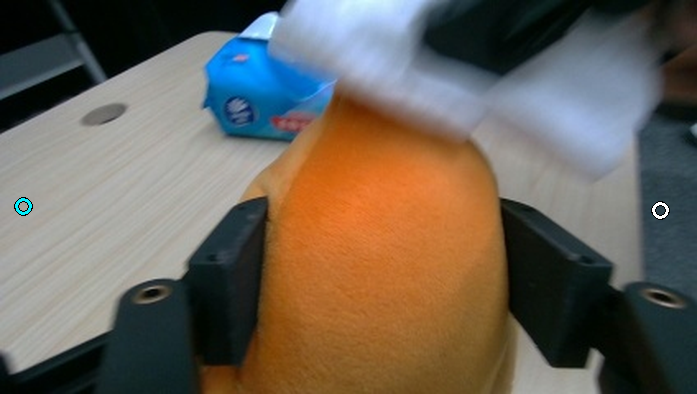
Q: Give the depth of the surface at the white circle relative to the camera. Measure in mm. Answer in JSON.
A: {"value_mm": 1044}
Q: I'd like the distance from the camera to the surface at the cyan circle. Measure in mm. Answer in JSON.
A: {"value_mm": 303}
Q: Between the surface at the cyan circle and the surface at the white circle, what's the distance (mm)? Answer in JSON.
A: {"value_mm": 1408}
